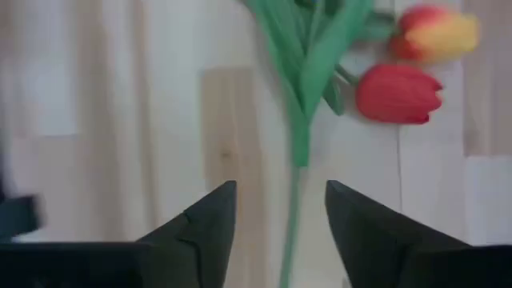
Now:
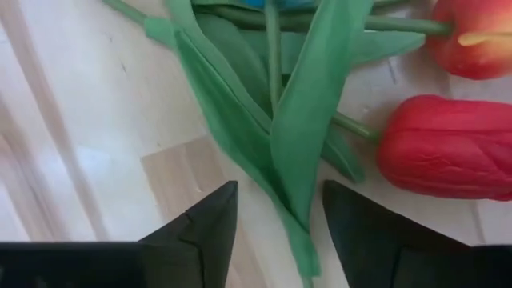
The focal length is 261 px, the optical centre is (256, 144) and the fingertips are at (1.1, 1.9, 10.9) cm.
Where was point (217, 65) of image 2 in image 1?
[281, 16]
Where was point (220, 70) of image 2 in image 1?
[282, 21]
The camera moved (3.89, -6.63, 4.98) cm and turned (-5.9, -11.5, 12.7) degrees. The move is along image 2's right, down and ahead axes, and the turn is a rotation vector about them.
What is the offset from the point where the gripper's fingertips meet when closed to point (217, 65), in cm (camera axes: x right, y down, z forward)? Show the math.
In image 1: (281, 16)
Lens distortion: small
Corrected for the turn = (281, 16) rotated by (5.9, 11.5, -12.7) degrees = (303, -32)
Disparity in y = -32 - 65 = -97 px
Pixels from centre = -32 - 144 = -176 px
Depth = (focal length × move down - pixels from centre × move ahead) / disparity = (261 × (-6.63) - (-176) × 4.98) / (-97) = (-1730.43 - (-876.48)) / (-97) = -853.95 / (-97) = 8.8 cm
Right of the camera = (x - centre x) × depth / focal length = (217 - 256) × 8.8 / 261 = -1.3 cm
Down from the camera = (y - centre y) × depth / focal length = (65 - 144) × 8.8 / 261 = -2.7 cm
Offset = (right, down, depth) - fingertips = (-1.3, -2.7, 8.8) - (1.1, 1.9, 10.9) = (-2.4, -4.6, -2.1) cm
Between the fingers? no
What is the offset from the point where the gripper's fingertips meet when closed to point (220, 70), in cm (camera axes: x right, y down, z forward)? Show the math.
In image 1: (282, 21)
Lens distortion: small
Corrected for the turn = (282, 21) rotated by (5.9, 11.5, -12.7) degrees = (305, -27)
Disparity in y = -27 - 70 = -97 px
Pixels from centre = -27 - 144 = -171 px
Depth = (focal length × move down - pixels from centre × move ahead) / disparity = (261 × (-6.63) - (-171) × 4.98) / (-97) = (-1730.43 - (-851.58)) / (-97) = -878.85 / (-97) = 9.1 cm
Right of the camera = (x - centre x) × depth / focal length = (220 - 256) × 9.1 / 261 = -1.3 cm
Down from the camera = (y - centre y) × depth / focal length = (70 - 144) × 9.1 / 261 = -2.6 cm
Offset = (right, down, depth) - fingertips = (-1.3, -2.6, 9.1) - (1.1, 1.9, 10.9) = (-2.4, -4.5, -1.8) cm
Between the fingers? no
